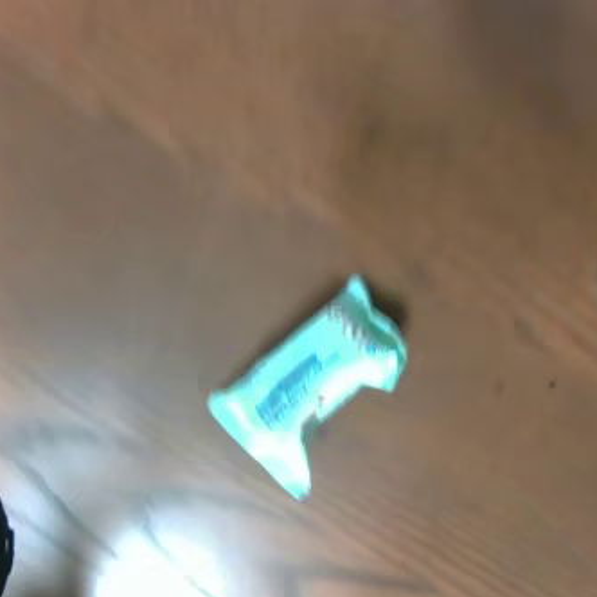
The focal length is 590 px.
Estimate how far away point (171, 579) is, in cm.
38.8
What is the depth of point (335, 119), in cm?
38.2
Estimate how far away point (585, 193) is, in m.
0.396
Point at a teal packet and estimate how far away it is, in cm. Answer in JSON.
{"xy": [342, 356], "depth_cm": 34.3}
